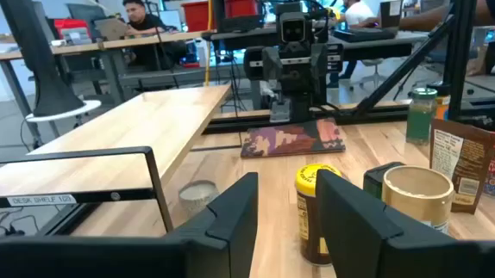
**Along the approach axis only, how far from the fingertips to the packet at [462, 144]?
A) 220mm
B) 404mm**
A) 220mm

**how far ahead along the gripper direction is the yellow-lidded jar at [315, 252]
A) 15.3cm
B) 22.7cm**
A) 15.3cm

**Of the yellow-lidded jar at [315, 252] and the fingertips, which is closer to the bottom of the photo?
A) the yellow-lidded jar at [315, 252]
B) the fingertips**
A) the yellow-lidded jar at [315, 252]

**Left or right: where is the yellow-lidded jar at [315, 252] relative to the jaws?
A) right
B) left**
A) right

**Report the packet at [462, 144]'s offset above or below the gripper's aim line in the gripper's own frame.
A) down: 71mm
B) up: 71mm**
A) down: 71mm

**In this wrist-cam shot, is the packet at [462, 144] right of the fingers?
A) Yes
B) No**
A) Yes

